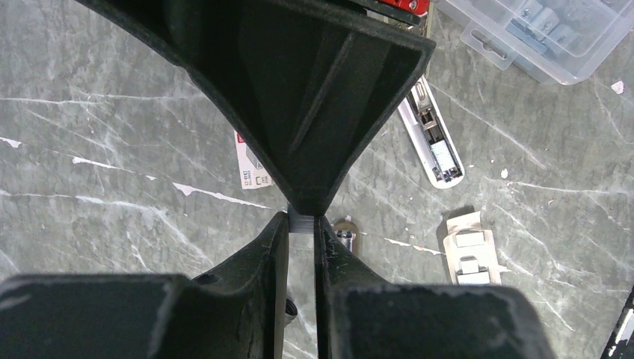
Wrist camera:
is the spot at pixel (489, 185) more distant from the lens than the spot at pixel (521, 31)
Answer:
Yep.
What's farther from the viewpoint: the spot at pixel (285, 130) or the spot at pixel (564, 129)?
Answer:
The spot at pixel (564, 129).
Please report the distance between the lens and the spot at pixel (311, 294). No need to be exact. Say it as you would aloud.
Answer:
Thirty-two centimetres.
